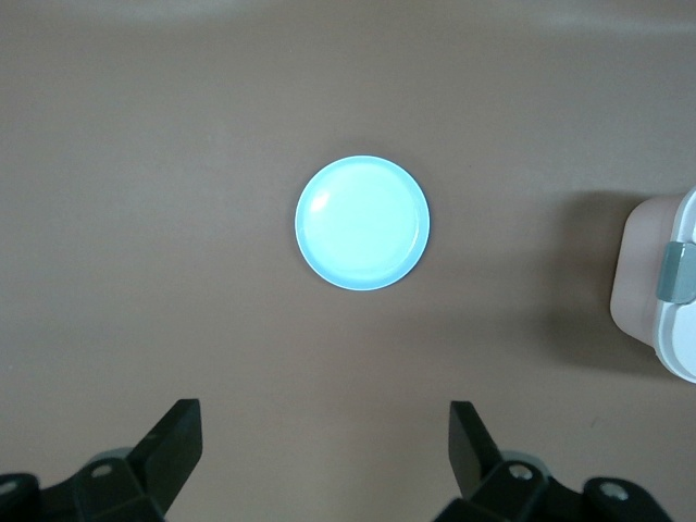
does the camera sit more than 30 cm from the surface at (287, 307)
Yep.
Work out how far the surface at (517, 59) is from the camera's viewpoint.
Approximately 57.2 cm.
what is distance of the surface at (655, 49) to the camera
Approximately 56.7 cm.
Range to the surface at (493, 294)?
Approximately 60.5 cm.
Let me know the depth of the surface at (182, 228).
Approximately 60.6 cm.
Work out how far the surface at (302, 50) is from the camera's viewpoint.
Approximately 57.7 cm.
